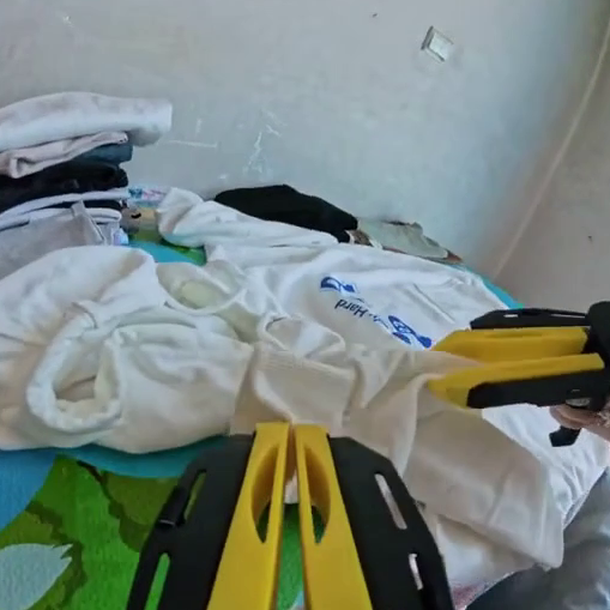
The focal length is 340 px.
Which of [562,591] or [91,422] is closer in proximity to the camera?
[91,422]

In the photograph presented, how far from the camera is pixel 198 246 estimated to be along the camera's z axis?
595 mm

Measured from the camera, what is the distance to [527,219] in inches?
65.86

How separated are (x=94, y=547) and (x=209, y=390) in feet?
0.438

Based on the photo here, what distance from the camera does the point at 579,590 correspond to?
0.264 meters

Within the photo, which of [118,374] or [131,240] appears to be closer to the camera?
[118,374]

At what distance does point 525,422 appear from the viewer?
361 mm

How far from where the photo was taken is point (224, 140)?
0.916 metres

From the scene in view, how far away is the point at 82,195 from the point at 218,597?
589 millimetres

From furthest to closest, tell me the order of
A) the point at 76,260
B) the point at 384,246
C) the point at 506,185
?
1. the point at 506,185
2. the point at 384,246
3. the point at 76,260

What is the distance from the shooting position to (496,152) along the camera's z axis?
4.397 feet

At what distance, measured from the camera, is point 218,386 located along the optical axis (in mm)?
235

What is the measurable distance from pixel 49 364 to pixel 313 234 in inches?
21.18

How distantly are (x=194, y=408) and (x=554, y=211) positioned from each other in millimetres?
2024

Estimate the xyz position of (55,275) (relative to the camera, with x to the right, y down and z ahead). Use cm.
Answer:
(-20.7, -4.0, 24.7)

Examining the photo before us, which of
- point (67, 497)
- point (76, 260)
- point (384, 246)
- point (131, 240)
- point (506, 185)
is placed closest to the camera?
point (67, 497)

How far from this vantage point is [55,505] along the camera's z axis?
157 millimetres

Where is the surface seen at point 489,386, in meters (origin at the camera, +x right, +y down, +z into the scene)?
(0.093, 0.035, 0.153)

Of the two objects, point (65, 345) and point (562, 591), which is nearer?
point (65, 345)

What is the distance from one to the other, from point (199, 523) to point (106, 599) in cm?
14.5

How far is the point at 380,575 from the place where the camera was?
54mm

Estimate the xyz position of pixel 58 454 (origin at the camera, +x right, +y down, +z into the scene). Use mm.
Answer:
(-182, 94, 189)

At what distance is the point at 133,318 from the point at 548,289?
192.7 cm
